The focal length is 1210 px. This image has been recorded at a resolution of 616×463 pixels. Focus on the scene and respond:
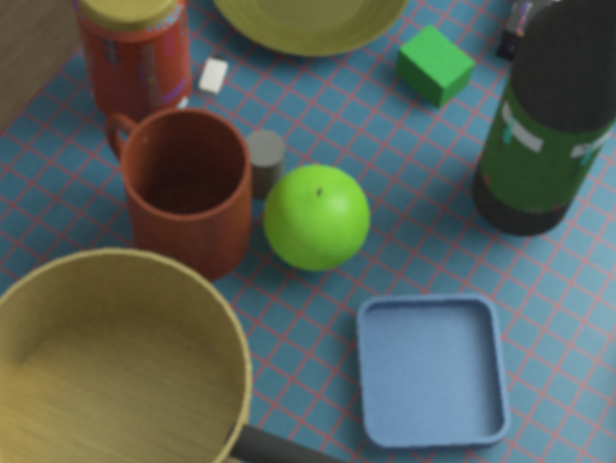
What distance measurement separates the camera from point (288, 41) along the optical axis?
0.935 meters

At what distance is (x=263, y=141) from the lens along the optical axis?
2.798 ft

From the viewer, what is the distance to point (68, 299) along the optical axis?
80.4cm

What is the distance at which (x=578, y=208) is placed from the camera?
2.951 feet

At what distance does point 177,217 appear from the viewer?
0.764m

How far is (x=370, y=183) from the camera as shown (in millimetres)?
901

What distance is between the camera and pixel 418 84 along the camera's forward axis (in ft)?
3.048

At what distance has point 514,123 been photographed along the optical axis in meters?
0.776

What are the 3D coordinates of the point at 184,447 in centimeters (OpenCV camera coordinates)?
(-8.1, 14.3, 80.3)

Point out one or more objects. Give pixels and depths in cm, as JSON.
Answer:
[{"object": "bottle", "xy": [567, 84], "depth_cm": 71.4}, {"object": "pot", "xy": [146, 411], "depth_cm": 81.3}, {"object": "mug", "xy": [186, 181], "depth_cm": 88.5}]
